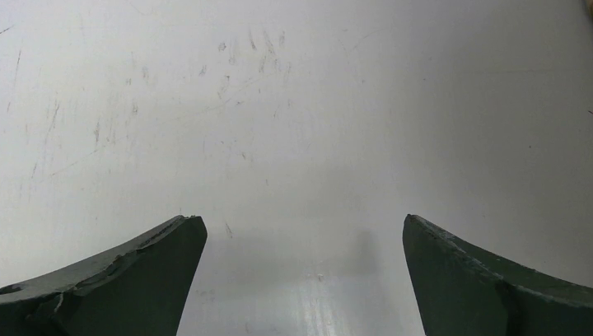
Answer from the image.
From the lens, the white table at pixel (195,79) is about 21.0 cm away.
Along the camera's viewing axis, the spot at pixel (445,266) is 10.2 cm out.
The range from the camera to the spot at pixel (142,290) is 10.1 cm.
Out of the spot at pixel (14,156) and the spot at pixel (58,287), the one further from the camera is the spot at pixel (14,156).
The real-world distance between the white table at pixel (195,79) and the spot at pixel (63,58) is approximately 8.0 cm.
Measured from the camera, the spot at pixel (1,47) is 21.5 cm away.
